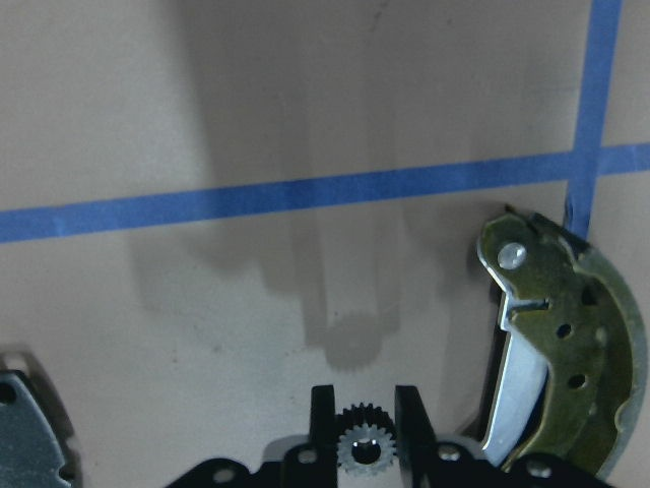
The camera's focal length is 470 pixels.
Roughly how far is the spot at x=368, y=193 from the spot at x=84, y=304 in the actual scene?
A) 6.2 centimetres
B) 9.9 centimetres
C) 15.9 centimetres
B) 9.9 centimetres
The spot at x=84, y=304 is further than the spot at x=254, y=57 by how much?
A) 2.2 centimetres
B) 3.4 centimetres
A) 2.2 centimetres
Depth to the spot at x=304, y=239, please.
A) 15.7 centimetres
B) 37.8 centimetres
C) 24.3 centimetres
A) 15.7 centimetres
